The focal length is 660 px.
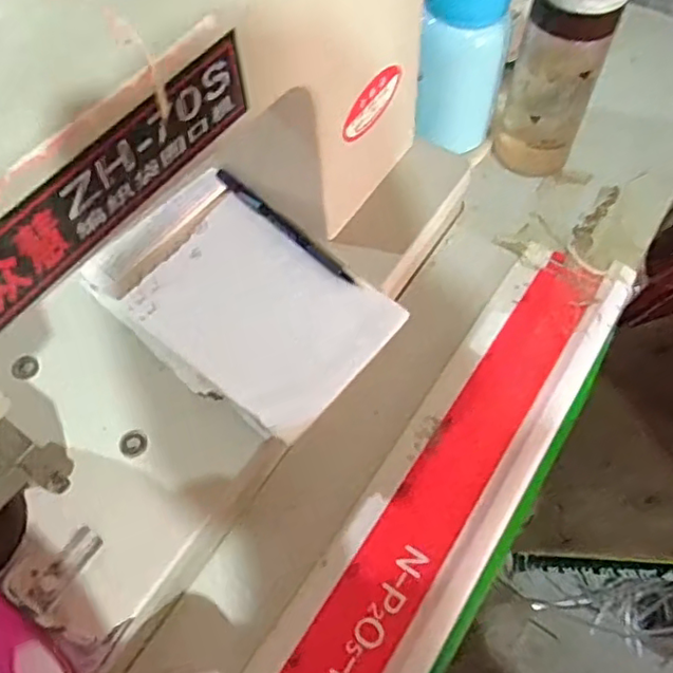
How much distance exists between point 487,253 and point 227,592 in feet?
1.085

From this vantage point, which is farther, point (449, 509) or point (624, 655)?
point (624, 655)

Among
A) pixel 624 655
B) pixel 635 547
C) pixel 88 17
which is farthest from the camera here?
pixel 624 655

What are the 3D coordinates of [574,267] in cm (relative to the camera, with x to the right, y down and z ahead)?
(19.4, -5.6, 53.9)

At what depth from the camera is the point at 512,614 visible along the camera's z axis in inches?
39.88

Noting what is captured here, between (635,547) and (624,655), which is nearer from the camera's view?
(635,547)

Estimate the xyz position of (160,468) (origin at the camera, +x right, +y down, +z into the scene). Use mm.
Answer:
(-110, 82, 412)

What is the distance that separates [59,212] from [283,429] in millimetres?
203

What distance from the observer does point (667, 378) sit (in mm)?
1011

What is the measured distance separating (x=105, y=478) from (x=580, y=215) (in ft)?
1.417

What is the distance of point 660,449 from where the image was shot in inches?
34.39

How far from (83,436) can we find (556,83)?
43.5 cm

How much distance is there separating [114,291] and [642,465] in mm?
731

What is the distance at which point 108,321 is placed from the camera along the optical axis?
45.8cm

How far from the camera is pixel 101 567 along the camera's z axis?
383mm

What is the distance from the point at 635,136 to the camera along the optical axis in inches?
24.07

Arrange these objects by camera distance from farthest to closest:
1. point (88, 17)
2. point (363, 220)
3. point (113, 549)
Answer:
point (363, 220), point (113, 549), point (88, 17)

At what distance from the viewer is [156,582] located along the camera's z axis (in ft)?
1.246

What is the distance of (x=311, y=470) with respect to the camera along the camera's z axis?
1.486ft

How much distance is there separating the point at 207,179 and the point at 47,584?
297 mm

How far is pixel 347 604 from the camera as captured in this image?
1.366 ft

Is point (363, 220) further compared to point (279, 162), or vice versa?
point (363, 220)

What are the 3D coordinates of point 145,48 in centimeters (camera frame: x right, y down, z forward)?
(-7.7, -11.5, 26.3)
